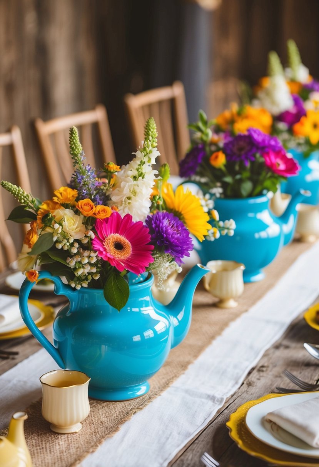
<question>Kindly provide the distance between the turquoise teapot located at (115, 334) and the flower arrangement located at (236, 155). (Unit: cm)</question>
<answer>49.5 centimeters</answer>
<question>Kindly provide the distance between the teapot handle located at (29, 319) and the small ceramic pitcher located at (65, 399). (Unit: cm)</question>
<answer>12.2 centimeters</answer>
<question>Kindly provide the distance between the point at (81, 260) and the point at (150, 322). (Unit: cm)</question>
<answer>13.8 centimeters</answer>
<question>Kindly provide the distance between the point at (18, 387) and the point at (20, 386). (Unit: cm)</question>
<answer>0.5 centimeters</answer>
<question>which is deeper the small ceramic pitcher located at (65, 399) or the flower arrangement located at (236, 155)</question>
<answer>The flower arrangement</answer>
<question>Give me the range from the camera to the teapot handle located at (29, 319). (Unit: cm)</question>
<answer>114.4 centimeters</answer>
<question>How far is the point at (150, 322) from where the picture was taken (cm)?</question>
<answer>117.8 centimeters</answer>
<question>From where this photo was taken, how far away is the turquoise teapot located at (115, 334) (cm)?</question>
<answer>115.6 centimeters</answer>
